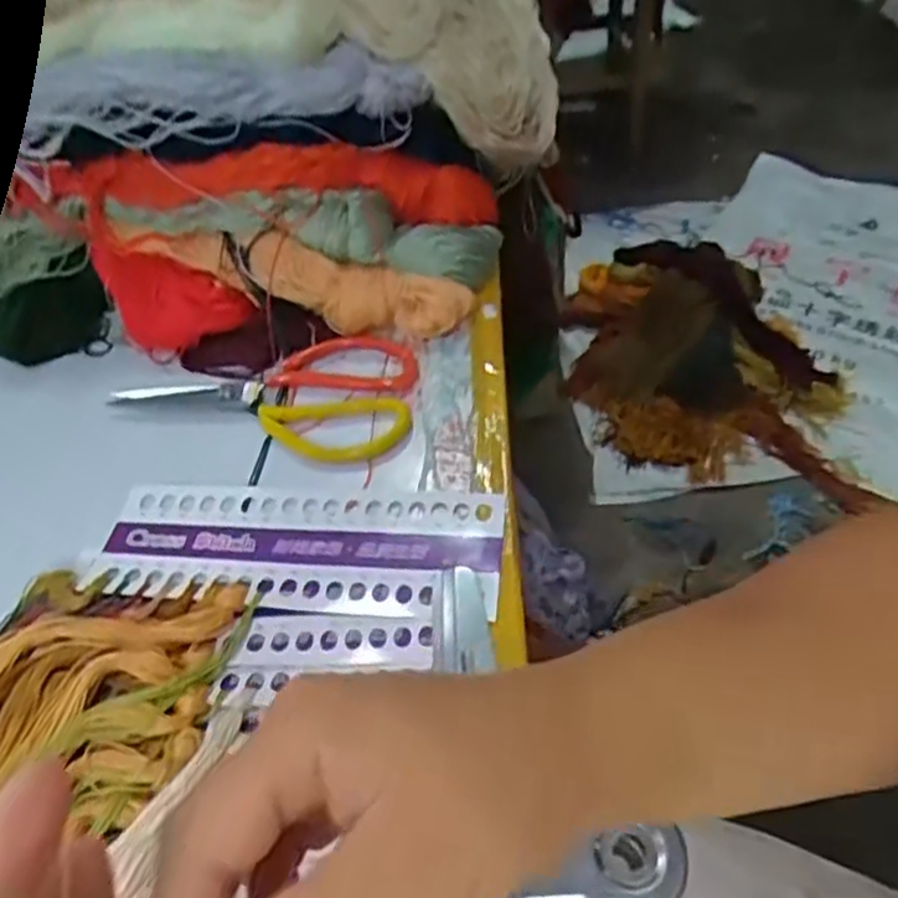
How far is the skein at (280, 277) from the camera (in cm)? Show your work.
Opposite edges: (113, 226), (457, 325)
Physical size: about 26.4 cm
Apparent size = sqrt((457 - 113)^2 + (325 - 226)^2) = 358 px
Focal length: about 770 px
Distance = focal length * physical size / apparent size = 770 * 26.4 / 358 = 56.8 cm
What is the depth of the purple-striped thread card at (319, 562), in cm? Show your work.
Opposite edges: (103, 543), (500, 559)
Physical size: about 23.7 cm
Apparent size = sqrt((500 - 103)^2 + (559 - 543)^2) = 397 px
Distance = focal length * physical size / apparent size = 770 * 23.7 / 397 = 46.0 cm
